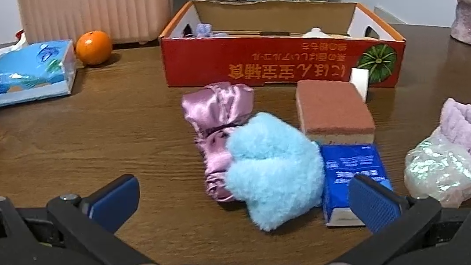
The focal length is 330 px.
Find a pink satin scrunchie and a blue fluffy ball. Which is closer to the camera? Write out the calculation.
Pink satin scrunchie: pixel (218, 110), depth ≈ 27.8 cm
Blue fluffy ball: pixel (272, 167), depth ≈ 23.0 cm
Comparison: 23.0 < 27.8
Answer: blue fluffy ball
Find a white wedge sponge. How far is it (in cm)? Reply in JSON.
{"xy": [359, 81], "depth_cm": 39.0}
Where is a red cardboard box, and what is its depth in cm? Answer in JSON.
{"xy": [282, 65], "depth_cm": 41.8}
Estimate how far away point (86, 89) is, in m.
0.438
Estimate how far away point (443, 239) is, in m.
0.079
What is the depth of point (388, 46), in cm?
40.2
